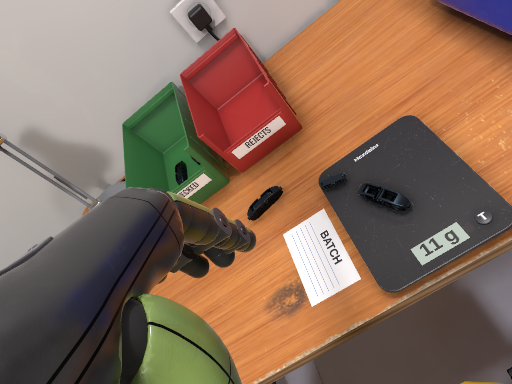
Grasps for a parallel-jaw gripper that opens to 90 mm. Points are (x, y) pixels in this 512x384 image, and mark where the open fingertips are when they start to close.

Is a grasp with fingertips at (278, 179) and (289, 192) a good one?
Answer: No

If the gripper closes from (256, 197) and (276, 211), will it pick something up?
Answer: Yes

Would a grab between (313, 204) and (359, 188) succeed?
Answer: No

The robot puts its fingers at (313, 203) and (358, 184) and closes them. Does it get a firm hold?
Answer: No

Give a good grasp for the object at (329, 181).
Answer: [[334, 170], [334, 193]]

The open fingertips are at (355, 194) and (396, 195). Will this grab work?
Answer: No

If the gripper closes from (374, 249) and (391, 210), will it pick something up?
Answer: No

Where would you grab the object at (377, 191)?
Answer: [[376, 210], [391, 185]]

